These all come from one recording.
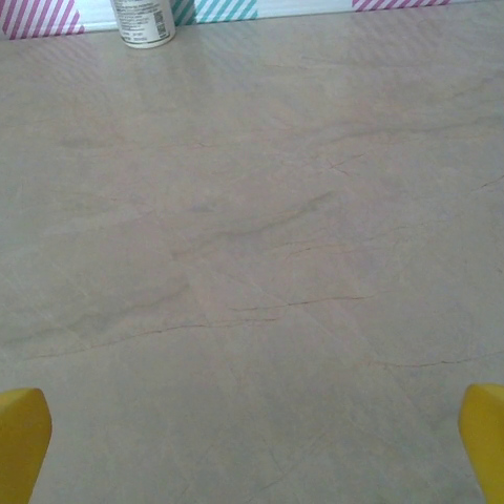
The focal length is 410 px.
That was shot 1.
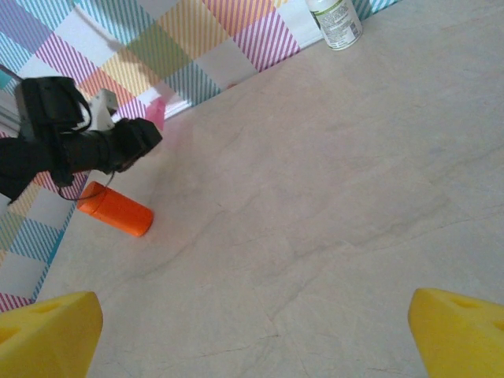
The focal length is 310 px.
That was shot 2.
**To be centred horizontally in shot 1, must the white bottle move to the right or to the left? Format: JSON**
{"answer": "right"}

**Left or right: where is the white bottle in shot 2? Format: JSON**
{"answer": "right"}

